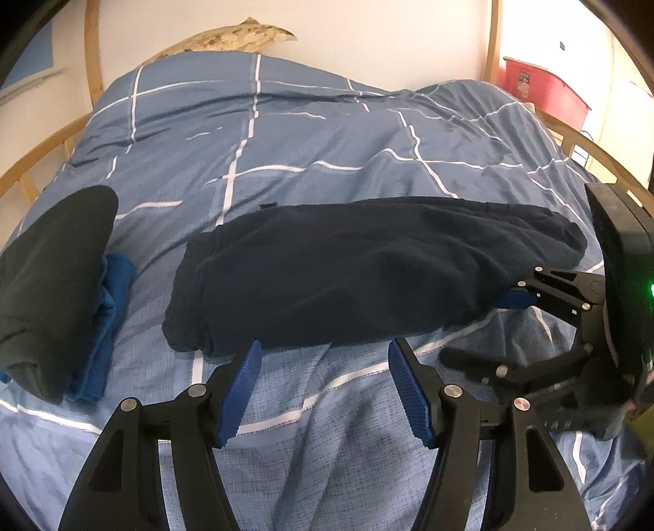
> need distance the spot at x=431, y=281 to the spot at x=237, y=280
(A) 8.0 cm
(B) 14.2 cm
B
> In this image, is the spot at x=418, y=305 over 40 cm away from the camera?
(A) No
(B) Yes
A
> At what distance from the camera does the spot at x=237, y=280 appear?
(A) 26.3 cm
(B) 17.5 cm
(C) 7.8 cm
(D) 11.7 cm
B
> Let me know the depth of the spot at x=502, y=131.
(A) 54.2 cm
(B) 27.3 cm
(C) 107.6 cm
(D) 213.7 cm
A
